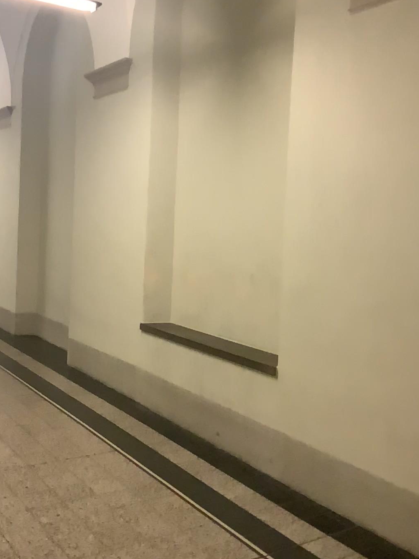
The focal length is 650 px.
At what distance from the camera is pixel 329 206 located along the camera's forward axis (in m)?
3.79

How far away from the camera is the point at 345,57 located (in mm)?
3645

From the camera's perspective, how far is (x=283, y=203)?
4255 mm

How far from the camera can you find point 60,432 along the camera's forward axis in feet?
15.7

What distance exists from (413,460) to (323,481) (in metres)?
0.69

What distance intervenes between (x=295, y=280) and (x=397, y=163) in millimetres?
1005

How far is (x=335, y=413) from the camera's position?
12.4 feet

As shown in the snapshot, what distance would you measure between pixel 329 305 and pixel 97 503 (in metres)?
1.70

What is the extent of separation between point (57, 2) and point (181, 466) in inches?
122

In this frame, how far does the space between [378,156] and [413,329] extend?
3.04ft

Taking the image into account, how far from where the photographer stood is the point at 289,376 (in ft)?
13.5

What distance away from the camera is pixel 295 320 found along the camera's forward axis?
404 cm

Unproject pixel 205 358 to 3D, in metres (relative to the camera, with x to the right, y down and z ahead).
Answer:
(-0.03, 0.58, 4.90)

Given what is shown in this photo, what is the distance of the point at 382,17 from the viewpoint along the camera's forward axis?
3.42 m

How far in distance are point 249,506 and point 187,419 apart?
139cm

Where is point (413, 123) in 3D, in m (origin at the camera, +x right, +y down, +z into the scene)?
(1.03, -0.79, 3.27)

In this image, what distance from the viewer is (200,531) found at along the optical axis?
3.44m

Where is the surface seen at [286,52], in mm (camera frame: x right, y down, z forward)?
(539, -1594, 4503)
